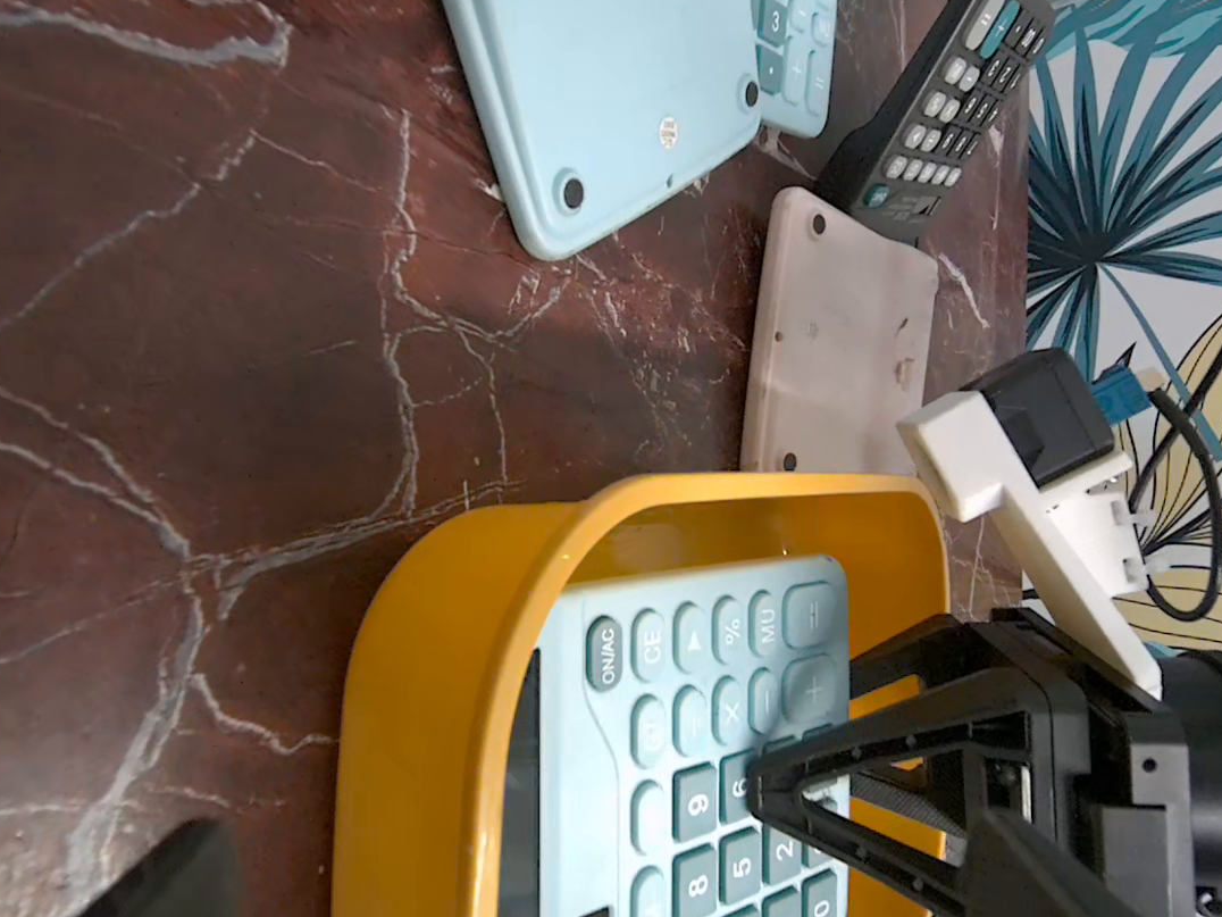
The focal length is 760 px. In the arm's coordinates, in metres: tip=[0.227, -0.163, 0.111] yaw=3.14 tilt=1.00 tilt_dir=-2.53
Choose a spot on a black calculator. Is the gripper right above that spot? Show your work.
Black calculator: at (892, 169)
Spot straight below the gripper: (224, 693)
Offset right in the image ≈ 0.279 m
Offset up in the image ≈ 0.163 m
Image right, in the arm's axes = (cos(yaw), sin(yaw)) = (cos(3.14), sin(3.14)) = (-1.000, 0.002)
Image up, in the arm's axes = (-sin(yaw), cos(yaw)) = (-0.002, -1.000)
Move = offset right * image right + offset up * image up = 0.279 * (-1.000, 0.002) + 0.163 * (-0.002, -1.000) = (-0.279, -0.162) m
Target = tip + move = (0.227, -0.163) + (-0.279, -0.162) = (-0.052, -0.325) m
Length of the move = sqrt((-0.279)^2 + (-0.162)^2) = 0.323 m
Lined up (within 0.02 m)? 0.323 >= 0.02, so no
